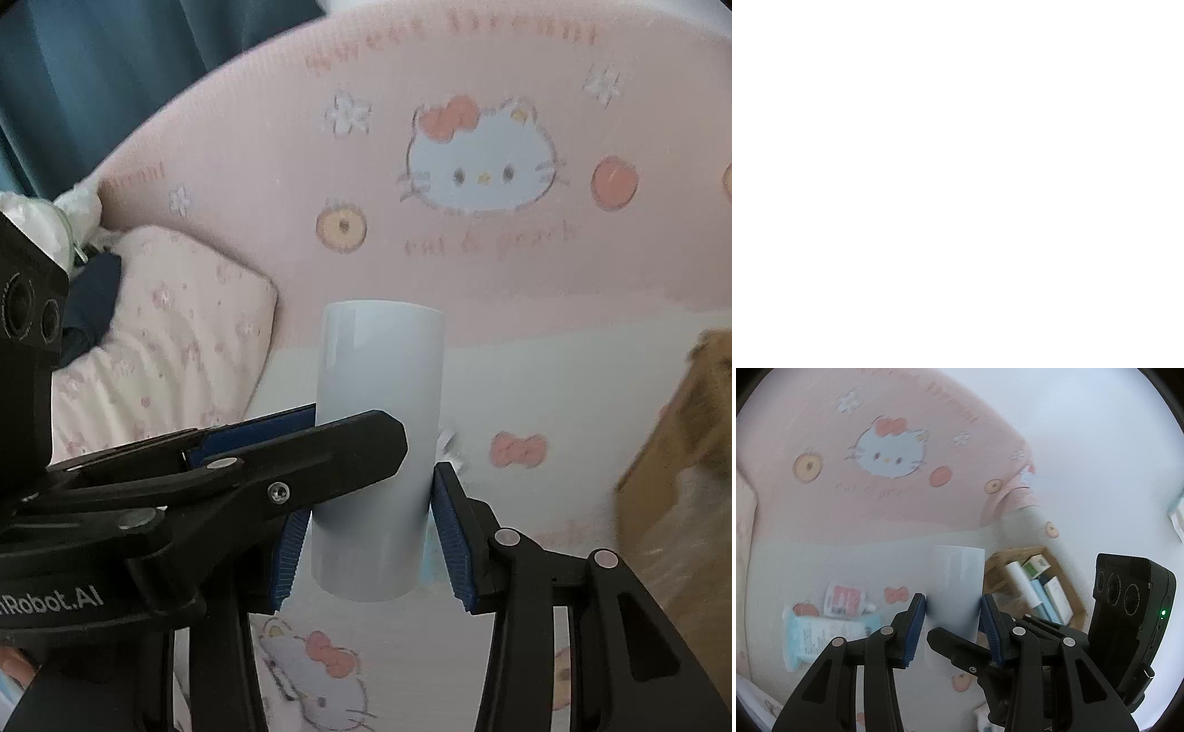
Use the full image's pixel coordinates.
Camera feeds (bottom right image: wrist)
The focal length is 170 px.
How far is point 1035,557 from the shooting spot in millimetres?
431

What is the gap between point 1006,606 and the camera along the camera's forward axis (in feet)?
0.846

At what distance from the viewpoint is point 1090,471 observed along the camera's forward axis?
0.474 metres

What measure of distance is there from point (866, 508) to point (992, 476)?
0.424 meters

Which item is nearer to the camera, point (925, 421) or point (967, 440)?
point (925, 421)

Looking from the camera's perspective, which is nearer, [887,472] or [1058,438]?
[887,472]

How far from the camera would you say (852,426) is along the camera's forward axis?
0.234 meters

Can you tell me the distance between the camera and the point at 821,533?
0.986ft

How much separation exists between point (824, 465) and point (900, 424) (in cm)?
19.2

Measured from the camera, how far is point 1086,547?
499mm

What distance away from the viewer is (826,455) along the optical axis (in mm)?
242

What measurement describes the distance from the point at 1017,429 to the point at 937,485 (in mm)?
376

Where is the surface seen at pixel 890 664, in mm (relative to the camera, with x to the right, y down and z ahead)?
(-29, 49, 61)

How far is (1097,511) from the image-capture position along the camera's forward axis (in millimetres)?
474

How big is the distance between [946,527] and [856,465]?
1.132 feet

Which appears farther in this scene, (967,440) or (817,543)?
(967,440)

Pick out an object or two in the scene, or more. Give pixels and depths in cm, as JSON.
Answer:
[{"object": "white tube", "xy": [956, 589], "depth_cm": 11.1}, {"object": "bed", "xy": [820, 564], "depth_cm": 27.1}, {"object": "cardboard box", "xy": [1076, 592], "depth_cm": 41.9}, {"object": "bedspread", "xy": [848, 558], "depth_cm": 32.1}]

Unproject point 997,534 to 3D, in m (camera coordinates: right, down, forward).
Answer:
(0.149, -0.073, 0.616)
